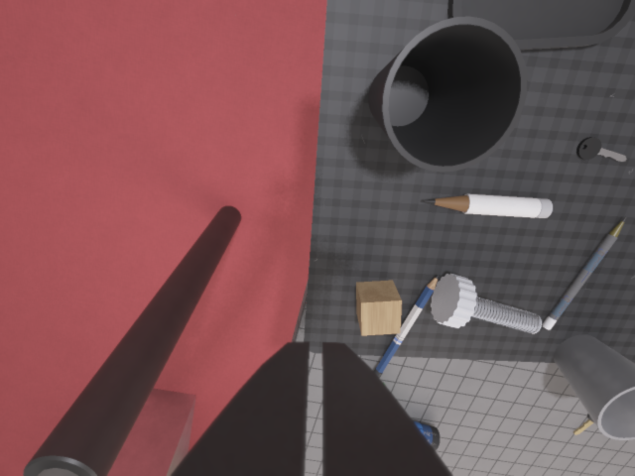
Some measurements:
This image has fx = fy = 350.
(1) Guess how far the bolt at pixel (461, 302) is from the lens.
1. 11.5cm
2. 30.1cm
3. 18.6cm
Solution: 2. 30.1cm
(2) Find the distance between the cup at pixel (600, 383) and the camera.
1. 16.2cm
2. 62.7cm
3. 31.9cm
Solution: 3. 31.9cm
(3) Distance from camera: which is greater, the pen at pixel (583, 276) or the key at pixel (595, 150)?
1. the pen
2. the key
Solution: 1. the pen
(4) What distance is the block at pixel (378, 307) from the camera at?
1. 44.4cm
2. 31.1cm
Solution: 2. 31.1cm
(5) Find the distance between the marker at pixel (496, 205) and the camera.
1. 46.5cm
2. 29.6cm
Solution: 2. 29.6cm
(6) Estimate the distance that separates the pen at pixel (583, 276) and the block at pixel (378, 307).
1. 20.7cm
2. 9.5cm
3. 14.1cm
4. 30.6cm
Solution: 1. 20.7cm
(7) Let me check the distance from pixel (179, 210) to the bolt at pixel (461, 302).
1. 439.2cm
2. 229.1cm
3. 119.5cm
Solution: 3. 119.5cm
